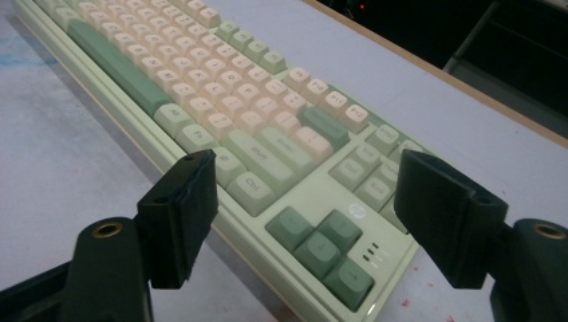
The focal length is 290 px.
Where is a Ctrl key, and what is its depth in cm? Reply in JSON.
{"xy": [249, 191], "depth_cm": 15.4}
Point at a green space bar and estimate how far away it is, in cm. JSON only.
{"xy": [133, 81], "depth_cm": 19.3}
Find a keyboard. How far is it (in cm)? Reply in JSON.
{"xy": [197, 89], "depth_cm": 20.7}
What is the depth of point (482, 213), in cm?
6.8
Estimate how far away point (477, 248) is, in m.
0.071
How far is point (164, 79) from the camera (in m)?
0.199
